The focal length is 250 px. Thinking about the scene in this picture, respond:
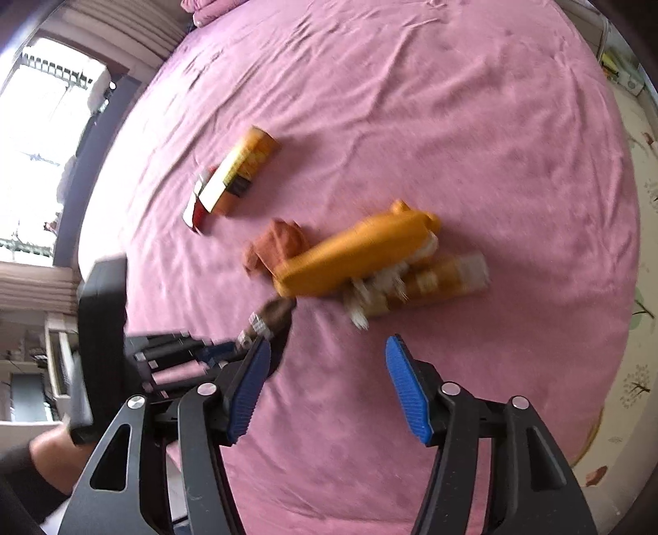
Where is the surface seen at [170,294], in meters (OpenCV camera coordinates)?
(-0.260, 0.031, 0.361)

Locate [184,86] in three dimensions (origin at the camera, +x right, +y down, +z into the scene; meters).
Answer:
(-0.465, -0.615, 0.541)

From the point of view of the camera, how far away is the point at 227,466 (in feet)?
0.882

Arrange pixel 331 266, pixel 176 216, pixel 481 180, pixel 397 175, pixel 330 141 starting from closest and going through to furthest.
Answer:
pixel 331 266
pixel 481 180
pixel 397 175
pixel 330 141
pixel 176 216

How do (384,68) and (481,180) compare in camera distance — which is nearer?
(481,180)

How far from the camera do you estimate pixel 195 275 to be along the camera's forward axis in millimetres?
334

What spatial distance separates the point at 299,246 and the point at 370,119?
0.168 m

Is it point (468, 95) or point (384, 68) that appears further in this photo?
point (384, 68)

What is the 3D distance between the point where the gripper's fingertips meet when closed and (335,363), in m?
0.111

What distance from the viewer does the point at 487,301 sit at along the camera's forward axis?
0.600ft

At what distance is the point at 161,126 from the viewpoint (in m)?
0.532

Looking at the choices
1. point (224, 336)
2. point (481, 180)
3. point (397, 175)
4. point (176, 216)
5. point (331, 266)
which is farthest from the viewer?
point (176, 216)

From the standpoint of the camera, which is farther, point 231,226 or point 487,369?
point 231,226

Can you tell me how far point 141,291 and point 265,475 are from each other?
16.38 inches

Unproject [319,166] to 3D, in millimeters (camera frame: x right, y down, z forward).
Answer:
(-9, -124, 266)

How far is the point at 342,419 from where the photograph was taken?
0.218 metres

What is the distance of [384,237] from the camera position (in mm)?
151

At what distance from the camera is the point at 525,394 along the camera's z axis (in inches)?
6.07

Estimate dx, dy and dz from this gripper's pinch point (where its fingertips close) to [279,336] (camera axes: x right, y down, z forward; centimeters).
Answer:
(-4.2, 1.4, 7.7)

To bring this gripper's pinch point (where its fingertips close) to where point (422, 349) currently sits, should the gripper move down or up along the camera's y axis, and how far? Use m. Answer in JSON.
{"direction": "down", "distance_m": 0.027}

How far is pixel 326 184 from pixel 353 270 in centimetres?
13.5

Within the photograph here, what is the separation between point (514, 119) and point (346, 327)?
11.37 inches

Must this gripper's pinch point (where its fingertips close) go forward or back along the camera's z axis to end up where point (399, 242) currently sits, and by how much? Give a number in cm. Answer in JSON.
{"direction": "forward", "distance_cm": 2.8}

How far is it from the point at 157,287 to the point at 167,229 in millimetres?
107

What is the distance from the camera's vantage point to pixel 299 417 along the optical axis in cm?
23.6

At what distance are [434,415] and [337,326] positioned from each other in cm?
16.9

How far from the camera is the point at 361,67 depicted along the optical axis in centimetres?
26.0
